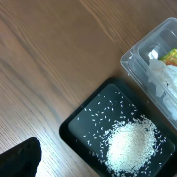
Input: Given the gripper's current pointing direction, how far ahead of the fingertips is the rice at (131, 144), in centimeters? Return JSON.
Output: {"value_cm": 22.9}
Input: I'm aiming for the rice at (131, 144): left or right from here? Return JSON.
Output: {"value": "right"}
